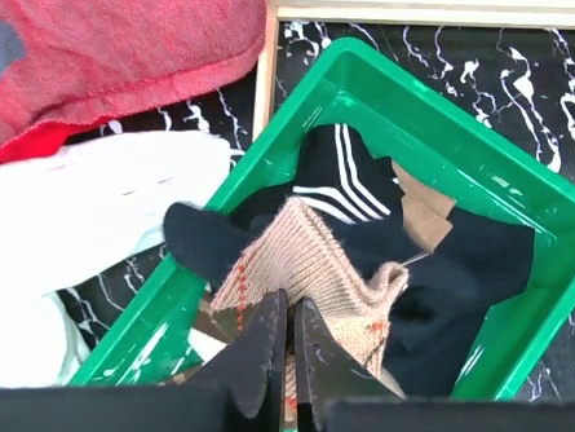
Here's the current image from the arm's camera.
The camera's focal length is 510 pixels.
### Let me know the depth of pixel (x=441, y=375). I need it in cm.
37.2

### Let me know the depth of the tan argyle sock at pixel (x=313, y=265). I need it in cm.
14.4

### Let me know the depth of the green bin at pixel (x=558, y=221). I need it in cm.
37.5

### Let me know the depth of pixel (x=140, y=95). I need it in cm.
38.9

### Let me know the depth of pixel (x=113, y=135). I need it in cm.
43.6

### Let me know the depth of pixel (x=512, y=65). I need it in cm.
42.9

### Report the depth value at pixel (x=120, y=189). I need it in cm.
40.1

